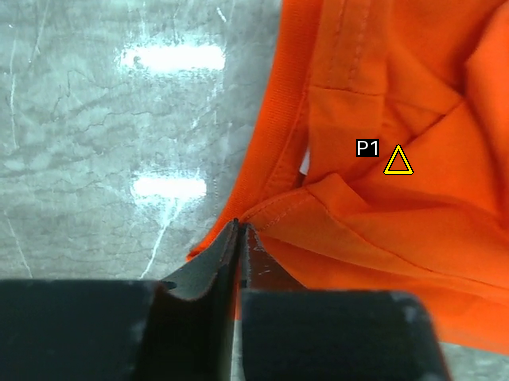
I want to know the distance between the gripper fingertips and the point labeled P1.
approx. 0.080 m
